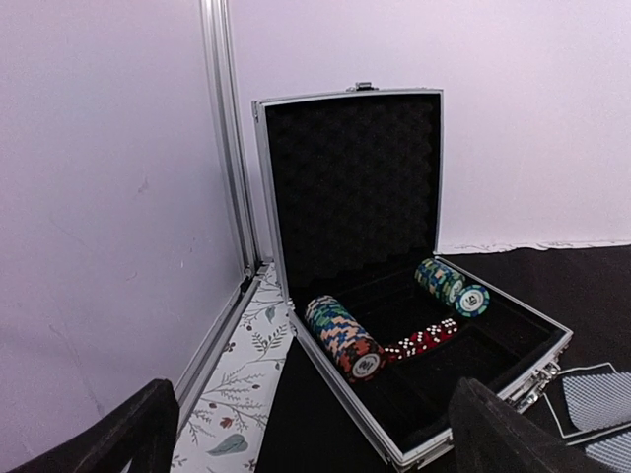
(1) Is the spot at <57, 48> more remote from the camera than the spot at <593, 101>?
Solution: nope
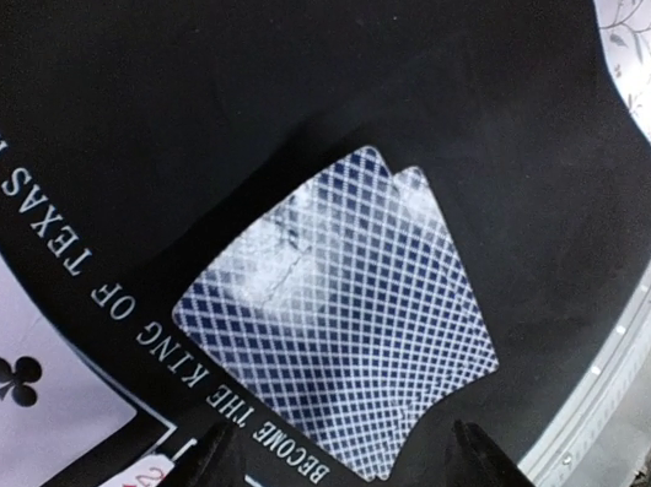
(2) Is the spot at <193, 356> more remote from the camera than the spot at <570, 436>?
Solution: nope
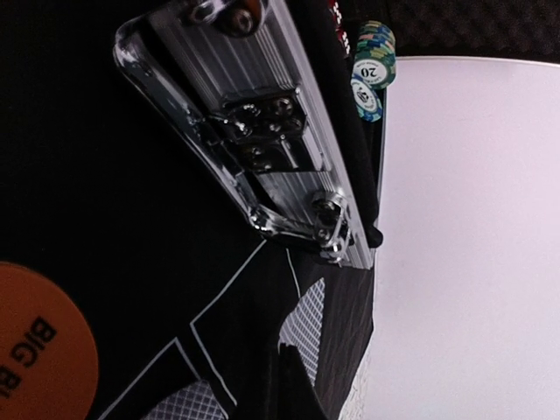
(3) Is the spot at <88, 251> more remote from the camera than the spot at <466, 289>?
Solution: nope
